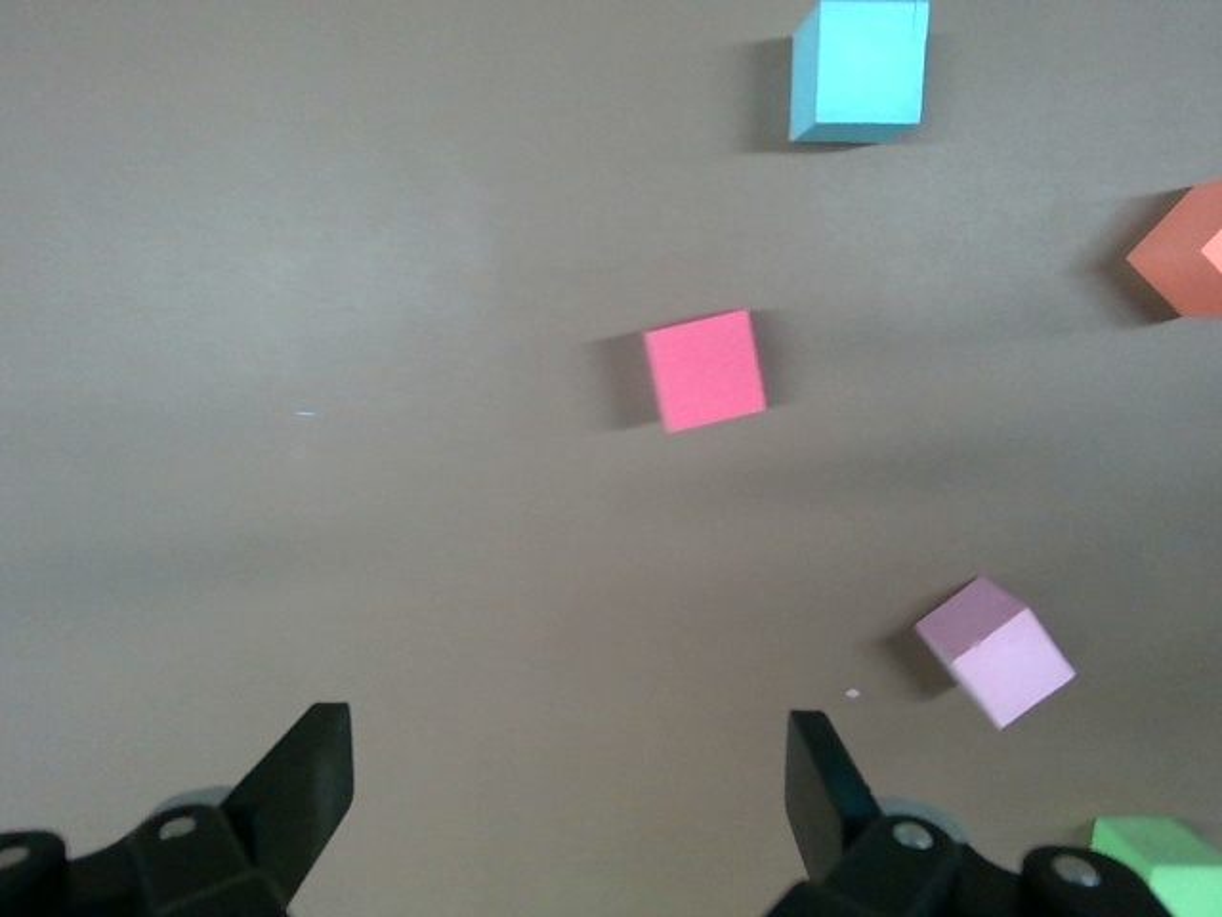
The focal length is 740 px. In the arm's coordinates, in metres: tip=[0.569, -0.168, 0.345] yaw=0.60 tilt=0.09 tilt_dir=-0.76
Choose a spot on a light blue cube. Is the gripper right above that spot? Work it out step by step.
Light blue cube: at (860, 48)
Spot straight below the gripper: (591, 467)
Error right in the image ≈ 0.150 m
Error up in the image ≈ 0.239 m
Image right, in the arm's axes = (cos(yaw), sin(yaw)) = (cos(0.60), sin(0.60)) = (0.825, 0.565)
Image up, in the arm's axes = (-sin(yaw), cos(yaw)) = (-0.565, 0.825)
Move = error right * image right + error up * image up = 0.150 * (0.825, 0.565) + 0.239 * (-0.565, 0.825) = (-0.011, 0.282) m
New position = tip + move = (0.569, -0.168) + (-0.011, 0.282) = (0.558, 0.114) m
Distance to move = sqrt((-0.011)^2 + 0.282^2) = 0.282 m
Lined up (within 0.02 m)? 0.282 >= 0.02, so no
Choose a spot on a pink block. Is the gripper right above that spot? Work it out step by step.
Pink block: at (701, 362)
Spot straight below the gripper: (591, 467)
Error right in the image ≈ 0.066 m
Error up in the image ≈ 0.072 m
Image right, in the arm's axes = (cos(yaw), sin(yaw)) = (cos(0.60), sin(0.60)) = (0.825, 0.565)
Image up, in the arm's axes = (-sin(yaw), cos(yaw)) = (-0.565, 0.825)
Move = error right * image right + error up * image up = 0.066 * (0.825, 0.565) + 0.072 * (-0.565, 0.825) = (0.014, 0.097) m
New position = tip + move = (0.569, -0.168) + (0.014, 0.097) = (0.583, -0.071) m
Distance to move = sqrt(0.014^2 + 0.097^2) = 0.098 m
Lined up (within 0.02 m)? 0.098 >= 0.02, so no
